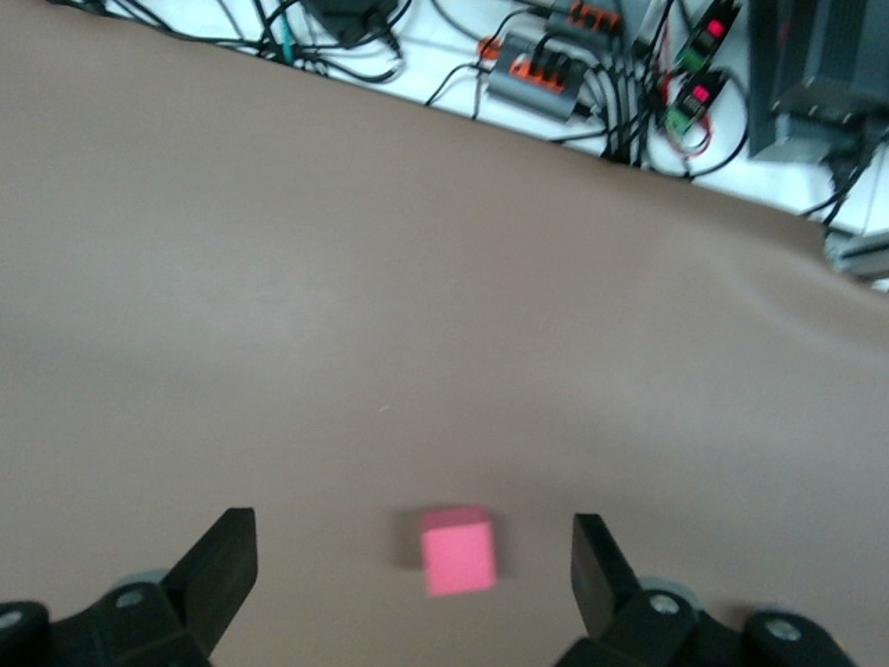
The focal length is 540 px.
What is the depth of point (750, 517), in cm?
56.4
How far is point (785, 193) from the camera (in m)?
0.582
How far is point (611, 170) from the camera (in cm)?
56.8
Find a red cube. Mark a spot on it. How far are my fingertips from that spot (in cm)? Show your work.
Where the fingertips would meet: pixel (415, 543), depth: about 16.4 cm
Red cube: pixel (459, 552), depth: about 49.2 cm
Ahead = object depth - fingertip depth = 49.2 - 16.4 = 32.8 cm
Right of the fingertips: about 2.0 cm
Down from the fingertips: about 13.3 cm
Distance = sqrt(ahead^2 + right^2 + down^2) = sqrt(32.8^2 + 2.0^2 + 13.3^2) = 35.5 cm
